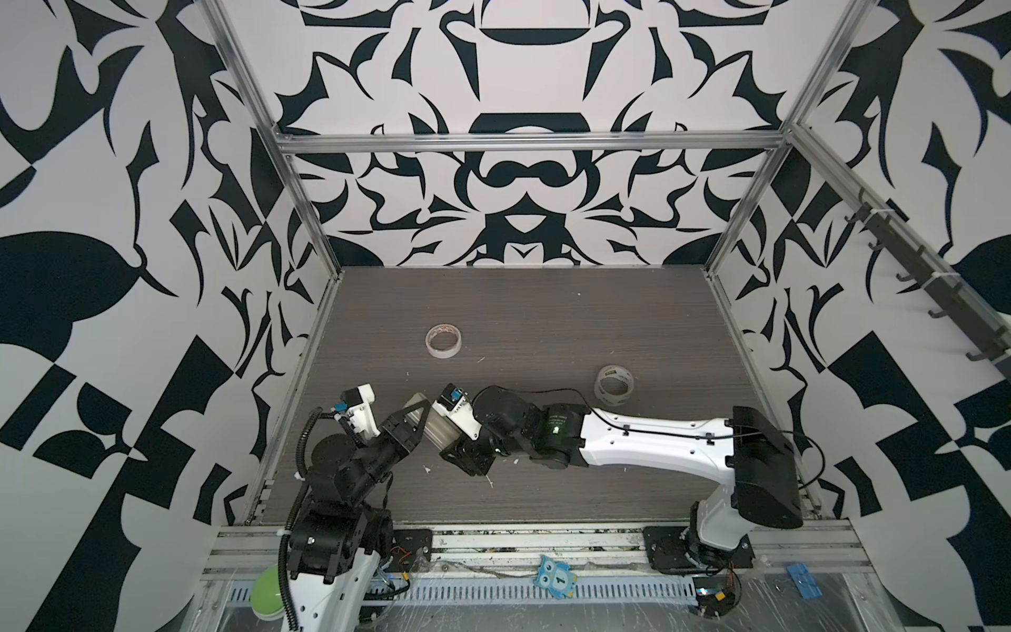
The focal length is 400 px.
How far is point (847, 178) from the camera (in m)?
0.77
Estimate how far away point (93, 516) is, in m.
0.54
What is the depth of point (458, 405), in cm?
63.5
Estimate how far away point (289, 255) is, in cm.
103.9
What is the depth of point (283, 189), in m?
1.01
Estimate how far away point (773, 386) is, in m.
1.02
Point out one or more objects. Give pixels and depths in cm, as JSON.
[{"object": "grey battery cover", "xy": [447, 502], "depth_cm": 81.9}, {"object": "white slotted cable duct", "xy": [476, 591], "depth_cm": 71.8}, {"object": "green push button", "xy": [266, 600], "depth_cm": 70.5}, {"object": "small electronics board", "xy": [713, 602], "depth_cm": 71.7}, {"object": "white masking tape roll", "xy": [445, 354], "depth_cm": 103.0}, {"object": "blue tape piece", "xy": [807, 586], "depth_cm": 70.0}]
